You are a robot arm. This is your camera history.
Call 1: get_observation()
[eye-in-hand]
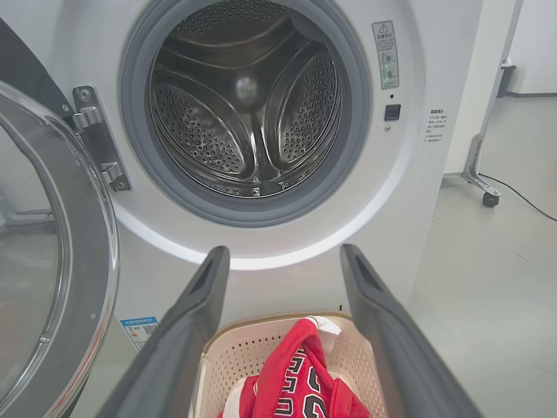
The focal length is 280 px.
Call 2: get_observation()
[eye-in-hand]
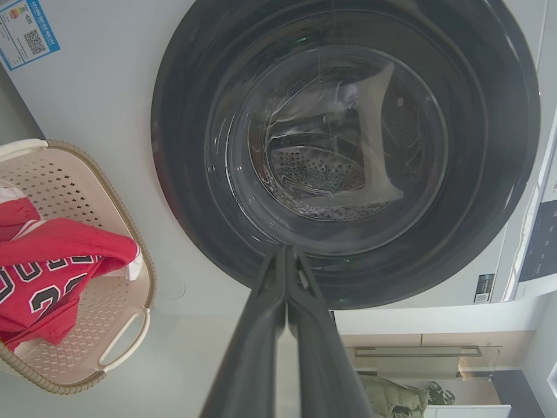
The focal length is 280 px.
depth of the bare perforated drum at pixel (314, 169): 420mm.
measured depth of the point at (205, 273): 489mm.
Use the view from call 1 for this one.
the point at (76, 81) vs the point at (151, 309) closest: The point at (76, 81).
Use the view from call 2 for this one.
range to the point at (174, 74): 335mm.
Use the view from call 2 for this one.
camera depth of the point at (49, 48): 367mm.
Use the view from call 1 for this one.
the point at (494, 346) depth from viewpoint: 611mm.
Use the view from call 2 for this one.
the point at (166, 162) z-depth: 376mm.
